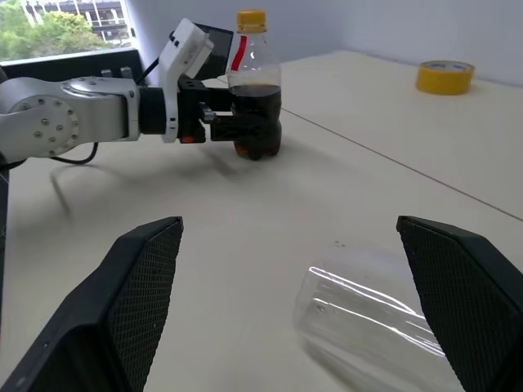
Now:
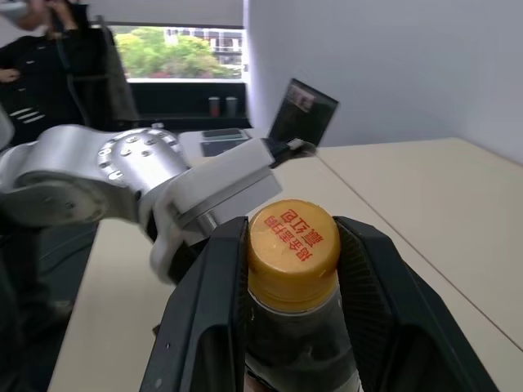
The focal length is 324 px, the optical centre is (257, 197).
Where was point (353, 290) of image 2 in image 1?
on the gripper
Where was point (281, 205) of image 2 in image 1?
moved
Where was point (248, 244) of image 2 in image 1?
on the gripper
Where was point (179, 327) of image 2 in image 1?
on the gripper
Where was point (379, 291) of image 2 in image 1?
on the gripper
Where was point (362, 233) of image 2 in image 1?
on the gripper
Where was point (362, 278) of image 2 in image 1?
on the gripper
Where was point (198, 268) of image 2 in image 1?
on the gripper
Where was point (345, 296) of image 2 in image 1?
on the gripper
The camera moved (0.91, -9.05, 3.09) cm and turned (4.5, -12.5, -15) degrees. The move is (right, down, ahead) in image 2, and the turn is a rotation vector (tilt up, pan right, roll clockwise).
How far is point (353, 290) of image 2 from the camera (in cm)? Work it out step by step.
In image 1: it moves with the camera, so can't triangulate
Estimated depth ≈ 8.1 cm
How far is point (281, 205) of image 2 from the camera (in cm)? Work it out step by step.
In image 1: it moved, so can't triangulate
Estimated depth ≈ 9.5 cm
